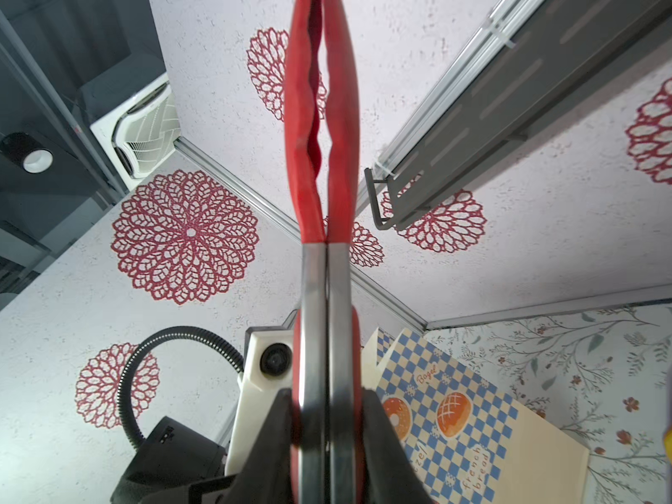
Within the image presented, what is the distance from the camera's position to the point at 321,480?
7.3cm

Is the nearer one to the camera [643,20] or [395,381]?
[643,20]

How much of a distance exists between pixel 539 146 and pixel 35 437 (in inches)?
40.94

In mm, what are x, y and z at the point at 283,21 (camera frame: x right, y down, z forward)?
(-81, -334, 424)

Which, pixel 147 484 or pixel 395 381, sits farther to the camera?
pixel 395 381

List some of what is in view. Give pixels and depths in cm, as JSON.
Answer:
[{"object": "cream paper bag", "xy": [473, 436], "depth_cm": 36.5}]

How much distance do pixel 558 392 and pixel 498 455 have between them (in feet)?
0.577

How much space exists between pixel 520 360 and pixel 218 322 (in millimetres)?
698

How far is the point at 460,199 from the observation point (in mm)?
513

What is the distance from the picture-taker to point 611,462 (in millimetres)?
360

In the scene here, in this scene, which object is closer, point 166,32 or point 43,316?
point 166,32

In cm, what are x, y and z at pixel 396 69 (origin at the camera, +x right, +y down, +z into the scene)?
(8.4, -23.8, 38.7)

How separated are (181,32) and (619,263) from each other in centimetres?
86.6

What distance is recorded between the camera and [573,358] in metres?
0.467

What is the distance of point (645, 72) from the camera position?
0.284m

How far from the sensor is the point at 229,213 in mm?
848

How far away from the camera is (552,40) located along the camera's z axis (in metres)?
0.248

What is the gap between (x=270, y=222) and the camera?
2.907ft
